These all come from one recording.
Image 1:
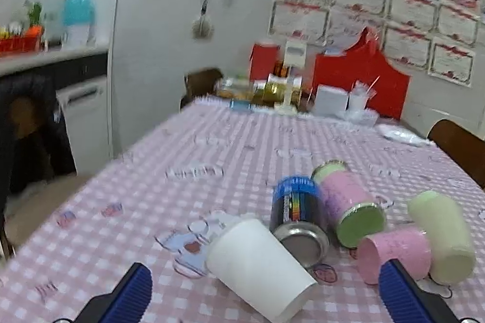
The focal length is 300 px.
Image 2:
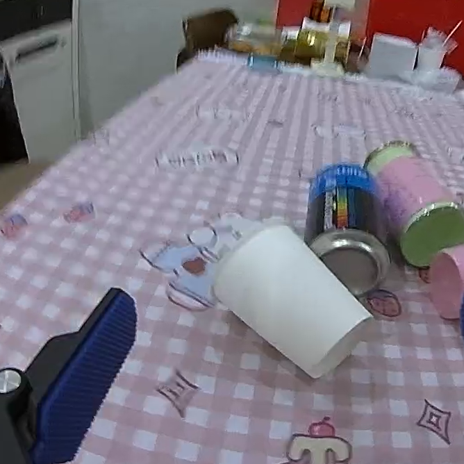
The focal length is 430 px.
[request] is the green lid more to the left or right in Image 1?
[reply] right
